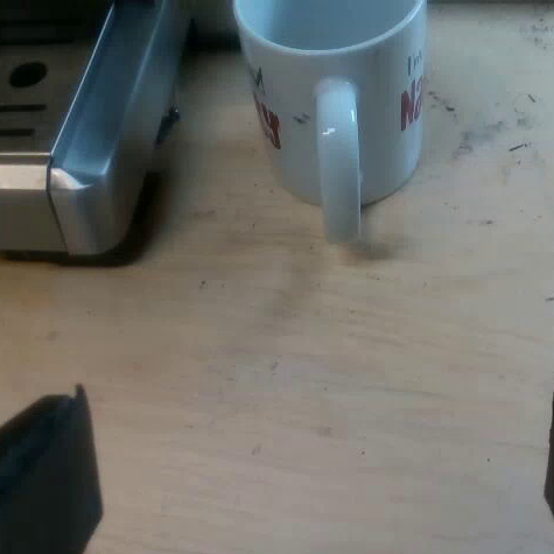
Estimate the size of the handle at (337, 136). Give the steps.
Actual span ≈ 6.9 cm
Edge pixels: (334, 78), (343, 241)
Span in pixels = √((343 − 334)² + (241 − 78)²) = 163 px
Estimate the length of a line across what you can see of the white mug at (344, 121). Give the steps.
Actual span ≈ 7.7 cm
Edge pixels: (260, 121), (421, 121)
Span in pixels = 421 − 260 = 161 px
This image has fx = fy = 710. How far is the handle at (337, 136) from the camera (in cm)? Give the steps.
Depth = focal length × actual span ÷ span in pixels = 710 × 6.9 ÷ 163 = 30.1 cm
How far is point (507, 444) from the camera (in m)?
0.284
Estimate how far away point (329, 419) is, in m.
0.298
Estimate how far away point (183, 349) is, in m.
0.325
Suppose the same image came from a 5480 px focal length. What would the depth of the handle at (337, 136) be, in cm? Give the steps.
Depth = focal length × actual span ÷ span in pixels = 5480 × 6.9 ÷ 163 = 232.0 cm
